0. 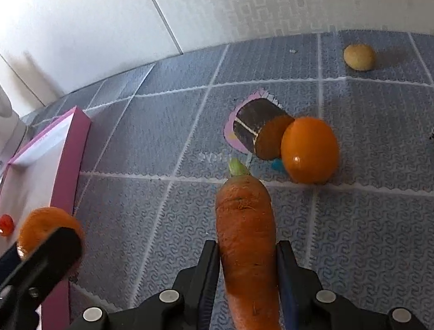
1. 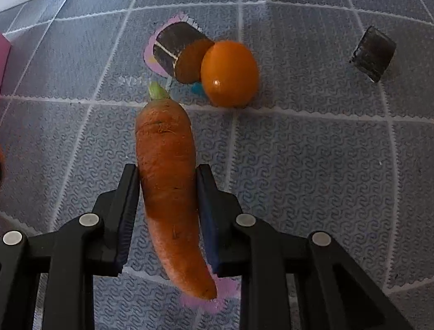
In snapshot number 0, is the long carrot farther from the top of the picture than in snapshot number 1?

Yes

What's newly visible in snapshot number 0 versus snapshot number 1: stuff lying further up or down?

Up

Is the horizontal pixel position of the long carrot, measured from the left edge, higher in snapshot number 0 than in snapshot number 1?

Yes

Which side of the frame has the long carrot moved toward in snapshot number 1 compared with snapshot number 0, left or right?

Left

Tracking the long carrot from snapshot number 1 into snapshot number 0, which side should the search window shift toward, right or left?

Right

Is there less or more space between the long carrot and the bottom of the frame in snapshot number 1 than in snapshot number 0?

More

